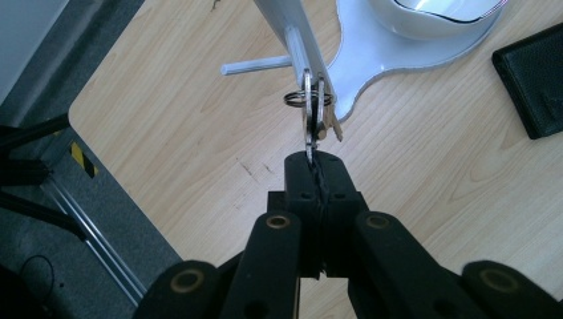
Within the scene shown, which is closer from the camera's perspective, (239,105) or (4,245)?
(239,105)

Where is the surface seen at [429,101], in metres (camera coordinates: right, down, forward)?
(0.158, -0.062, 0.307)

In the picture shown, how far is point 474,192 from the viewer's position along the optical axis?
29.2cm

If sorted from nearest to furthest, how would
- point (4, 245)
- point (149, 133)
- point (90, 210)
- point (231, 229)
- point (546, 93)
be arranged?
1. point (546, 93)
2. point (231, 229)
3. point (149, 133)
4. point (90, 210)
5. point (4, 245)

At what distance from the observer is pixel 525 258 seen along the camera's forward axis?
0.278 m

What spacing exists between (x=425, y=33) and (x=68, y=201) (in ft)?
4.767

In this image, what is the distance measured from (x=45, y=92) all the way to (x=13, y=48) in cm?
20.2

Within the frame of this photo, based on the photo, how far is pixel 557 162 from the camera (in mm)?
274

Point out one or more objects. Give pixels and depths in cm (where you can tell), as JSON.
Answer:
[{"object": "white stand", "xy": [371, 60], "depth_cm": 31.3}, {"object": "keys", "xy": [316, 116]}]

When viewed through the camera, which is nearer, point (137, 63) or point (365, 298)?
point (365, 298)

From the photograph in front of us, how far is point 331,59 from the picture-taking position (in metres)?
0.336

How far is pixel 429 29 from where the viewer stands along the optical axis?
0.805 ft

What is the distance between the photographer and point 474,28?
28.6 centimetres

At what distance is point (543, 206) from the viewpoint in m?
0.276

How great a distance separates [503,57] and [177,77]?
37.5cm

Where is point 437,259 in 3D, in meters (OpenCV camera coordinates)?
(0.163, 0.105, 0.299)

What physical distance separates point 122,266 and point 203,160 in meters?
1.020

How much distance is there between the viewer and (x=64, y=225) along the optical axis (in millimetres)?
1156
